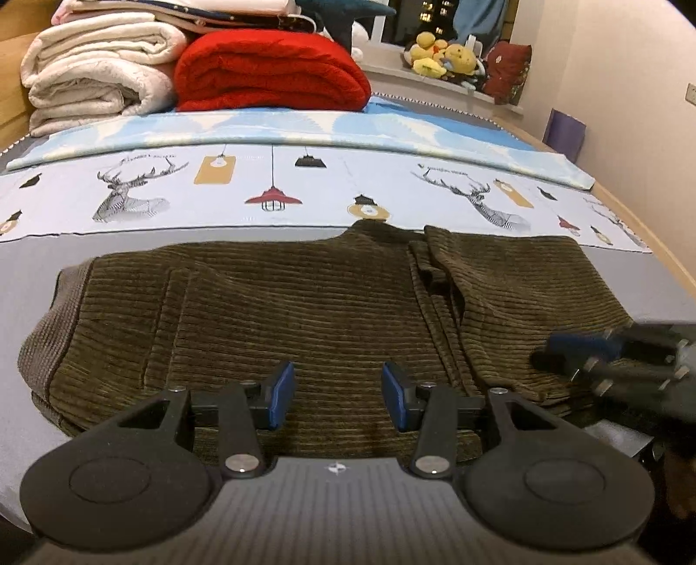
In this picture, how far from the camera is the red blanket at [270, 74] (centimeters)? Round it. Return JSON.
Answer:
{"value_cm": 75}
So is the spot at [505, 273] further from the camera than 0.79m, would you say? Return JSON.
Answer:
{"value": false}
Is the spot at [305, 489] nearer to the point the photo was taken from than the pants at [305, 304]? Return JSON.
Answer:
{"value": true}
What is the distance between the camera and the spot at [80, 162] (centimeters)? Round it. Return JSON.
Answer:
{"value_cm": 51}
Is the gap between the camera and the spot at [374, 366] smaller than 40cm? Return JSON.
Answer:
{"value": true}
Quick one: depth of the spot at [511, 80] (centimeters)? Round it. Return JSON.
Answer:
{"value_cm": 125}
